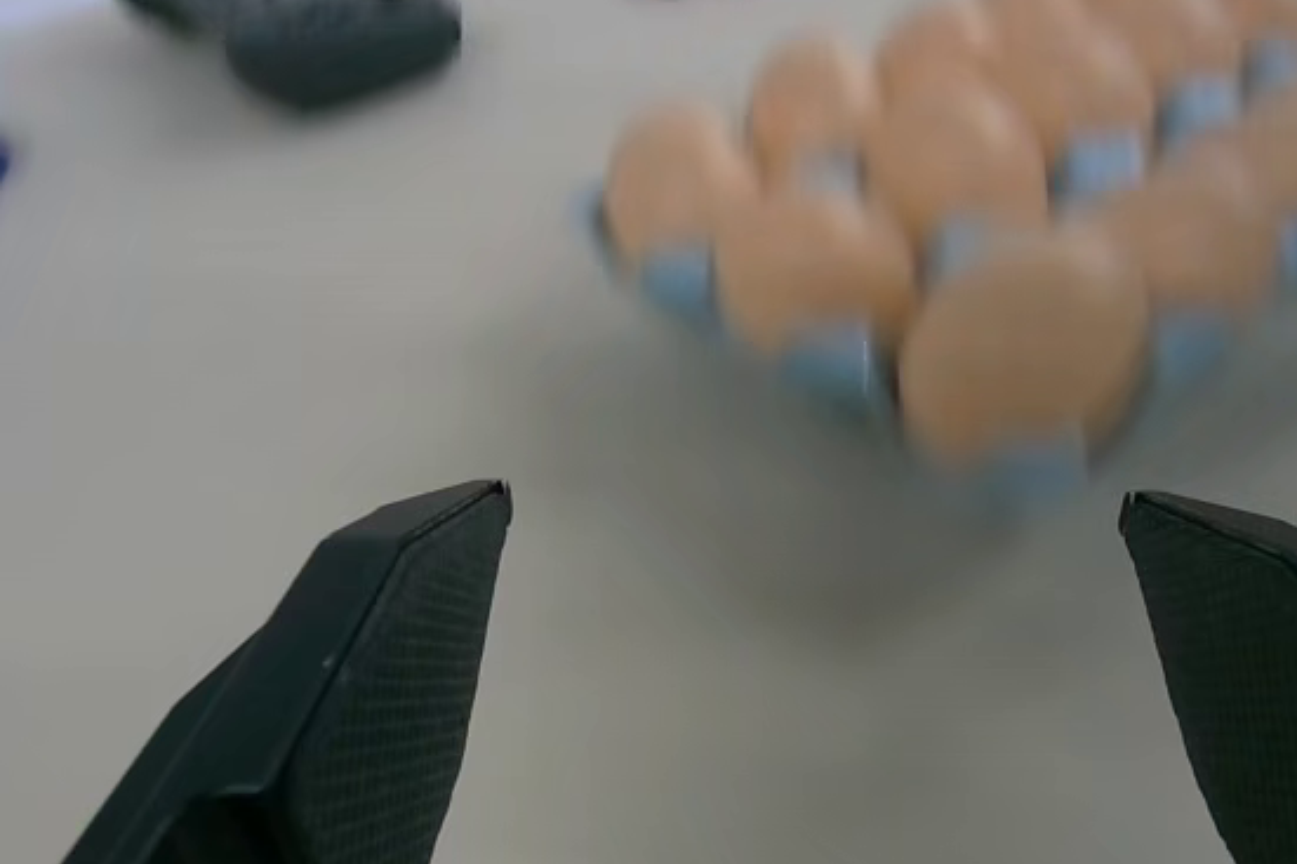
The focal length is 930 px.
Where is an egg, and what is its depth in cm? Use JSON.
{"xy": [1027, 349], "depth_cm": 16.2}
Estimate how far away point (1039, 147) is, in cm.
21.6
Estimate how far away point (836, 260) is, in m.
0.184
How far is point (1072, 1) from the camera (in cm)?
25.2
